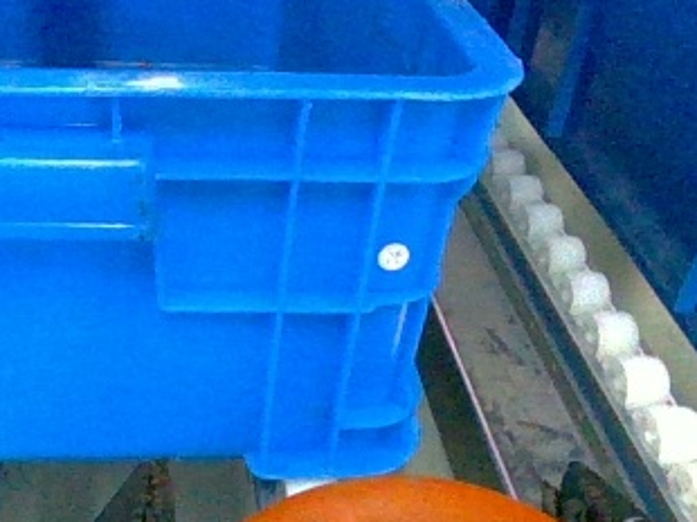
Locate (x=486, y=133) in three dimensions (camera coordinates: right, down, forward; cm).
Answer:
(4.0, -3.8, 28.4)

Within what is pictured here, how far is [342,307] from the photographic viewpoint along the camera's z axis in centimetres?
29.6

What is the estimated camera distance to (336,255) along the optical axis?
11.32 inches

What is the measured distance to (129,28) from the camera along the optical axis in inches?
25.89

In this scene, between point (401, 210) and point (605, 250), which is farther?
point (605, 250)

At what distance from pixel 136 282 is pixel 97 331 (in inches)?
0.95

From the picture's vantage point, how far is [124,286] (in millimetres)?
280

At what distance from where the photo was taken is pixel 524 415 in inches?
15.32

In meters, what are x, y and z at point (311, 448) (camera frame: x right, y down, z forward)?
(-0.015, 0.072, 0.339)

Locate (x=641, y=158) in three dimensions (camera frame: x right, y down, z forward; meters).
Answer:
(0.161, -0.056, 0.536)

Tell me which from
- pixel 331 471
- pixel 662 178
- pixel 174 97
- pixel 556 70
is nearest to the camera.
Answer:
pixel 174 97

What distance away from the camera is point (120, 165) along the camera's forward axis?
24.5 cm

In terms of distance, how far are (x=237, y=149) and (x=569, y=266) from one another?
33.3cm

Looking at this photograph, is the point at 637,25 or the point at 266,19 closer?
the point at 637,25

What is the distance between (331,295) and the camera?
0.297 meters

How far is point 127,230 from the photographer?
252 millimetres

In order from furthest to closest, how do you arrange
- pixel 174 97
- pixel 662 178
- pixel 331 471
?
pixel 662 178
pixel 331 471
pixel 174 97

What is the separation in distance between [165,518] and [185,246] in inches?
7.32

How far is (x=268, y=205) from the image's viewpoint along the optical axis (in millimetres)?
272

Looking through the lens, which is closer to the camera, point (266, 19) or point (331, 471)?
point (331, 471)

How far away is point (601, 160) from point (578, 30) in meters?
0.083

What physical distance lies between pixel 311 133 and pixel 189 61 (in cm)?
44.0

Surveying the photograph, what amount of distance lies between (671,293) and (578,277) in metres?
0.050
